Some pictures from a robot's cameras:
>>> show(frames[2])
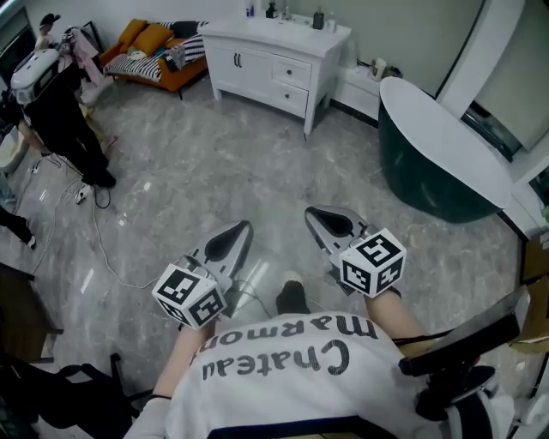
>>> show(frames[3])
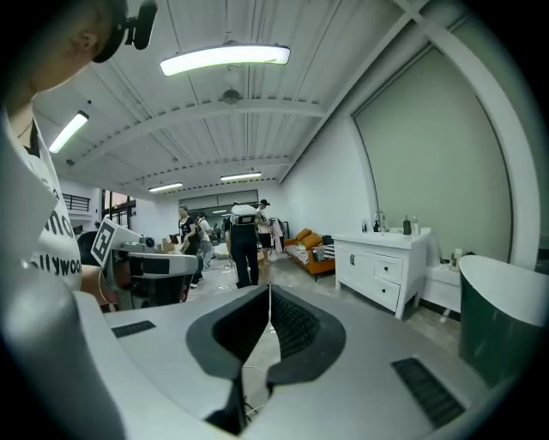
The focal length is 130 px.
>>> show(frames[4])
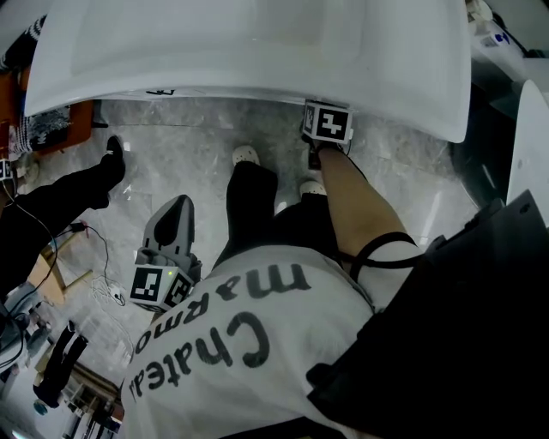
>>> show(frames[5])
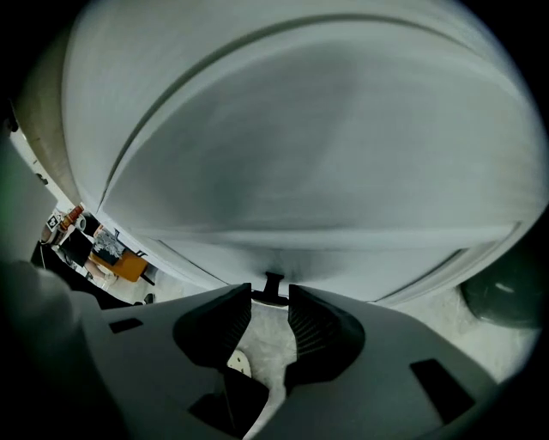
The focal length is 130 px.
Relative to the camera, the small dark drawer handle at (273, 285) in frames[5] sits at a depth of 11 cm.
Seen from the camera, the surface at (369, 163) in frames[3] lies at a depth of 153 cm.
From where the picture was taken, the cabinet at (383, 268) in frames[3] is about 91 cm away.
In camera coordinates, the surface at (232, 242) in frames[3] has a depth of 161 cm.
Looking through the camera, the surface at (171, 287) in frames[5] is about 72 cm away.
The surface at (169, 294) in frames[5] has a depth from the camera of 68 cm.
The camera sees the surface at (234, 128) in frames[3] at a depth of 203 cm.
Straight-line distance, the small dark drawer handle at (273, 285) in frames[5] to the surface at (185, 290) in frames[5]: 90 cm.
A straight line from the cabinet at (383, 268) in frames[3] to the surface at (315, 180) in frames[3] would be 233 cm long.
